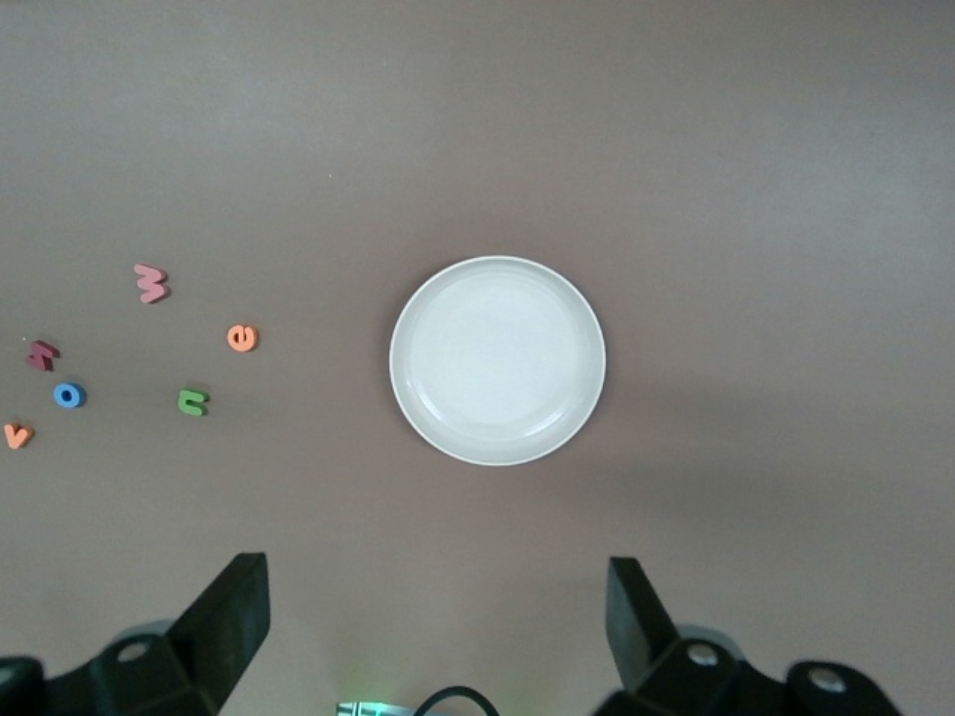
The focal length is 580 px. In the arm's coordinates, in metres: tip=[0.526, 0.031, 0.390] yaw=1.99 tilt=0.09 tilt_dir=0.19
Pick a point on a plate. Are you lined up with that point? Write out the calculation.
Plate: at (499, 354)
Going straight down, the gripper lands at: (474, 338)
Error right in the image ≈ 0.024 m
Error up in the image ≈ -0.016 m
Image right, in the arm's axes = (cos(yaw), sin(yaw)) = (cos(1.99), sin(1.99)) = (-0.407, 0.913)
Image up, in the arm's axes = (-sin(yaw), cos(yaw)) = (-0.913, -0.407)
Move = error right · image right + error up · image up = 0.024 · (-0.407, 0.913) + (-0.016) · (-0.913, -0.407) = (0.005, 0.028) m
Target = tip + move = (0.526, 0.031) + (0.005, 0.028) = (0.531, 0.059) m
Distance to move = √(0.005² + 0.028²) = 0.028 m
Lined up (within 0.02 m)? 0.028 ≥ 0.02, so no
